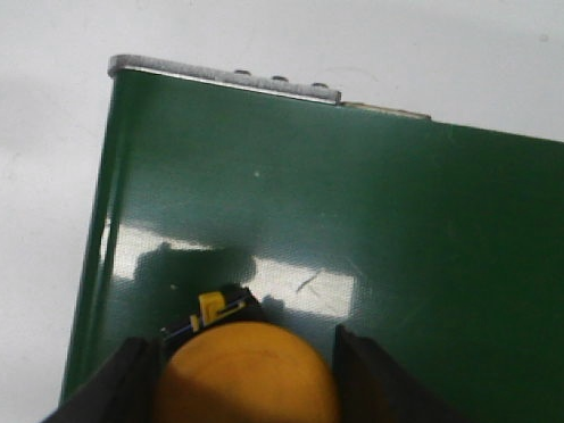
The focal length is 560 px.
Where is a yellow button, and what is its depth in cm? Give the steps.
Pixel: (247, 414)
Edge pixels: (154, 422), (338, 422)
Size in the image = 338 - 154 = 184 px
Real size ≈ 3.8 cm
Distance = focal length * real size / size in the image = 560 * 3.8 / 184 = 11.6 cm
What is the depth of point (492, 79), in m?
0.27
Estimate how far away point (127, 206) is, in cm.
19.3
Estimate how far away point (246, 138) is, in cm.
19.5
